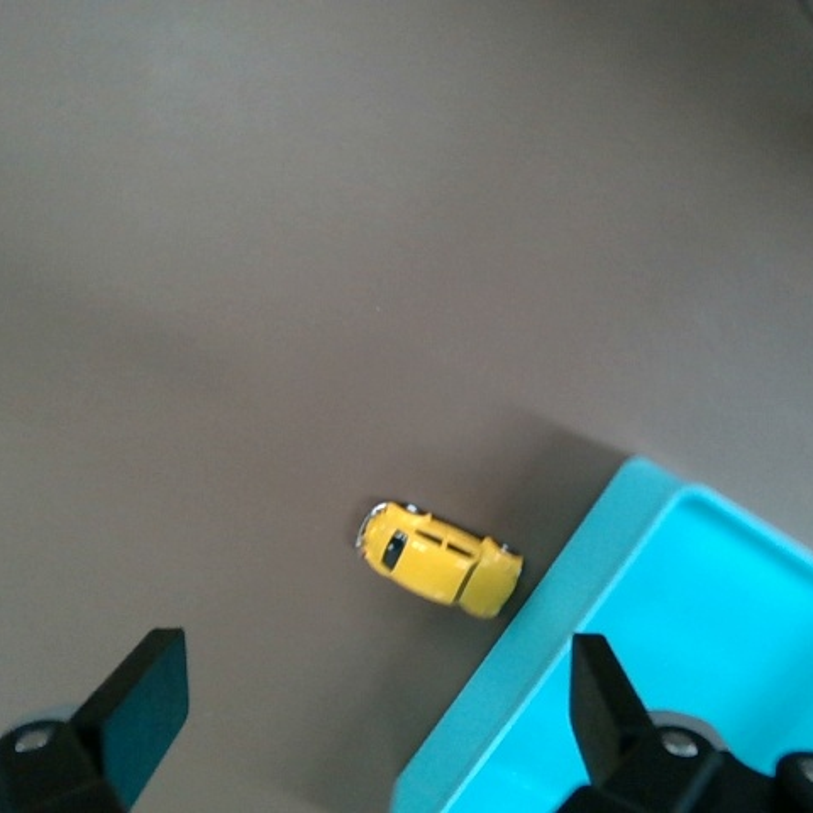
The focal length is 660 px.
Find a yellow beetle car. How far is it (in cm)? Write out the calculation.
Location: (436, 559)
Endpoints: (360, 527), (512, 590)
Span in the image = sqrt((512 - 360)^2 + (590 - 527)^2) = 165 px
Actual span: about 10.7 cm
Distance = focal length * actual span / span in the image = 660 * 10.7 / 165 = 42.8 cm
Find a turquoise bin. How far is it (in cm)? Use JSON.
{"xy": [734, 630], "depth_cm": 45.5}
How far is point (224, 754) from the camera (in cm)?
46.7
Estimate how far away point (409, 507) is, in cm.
43.5
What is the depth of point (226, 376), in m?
0.419
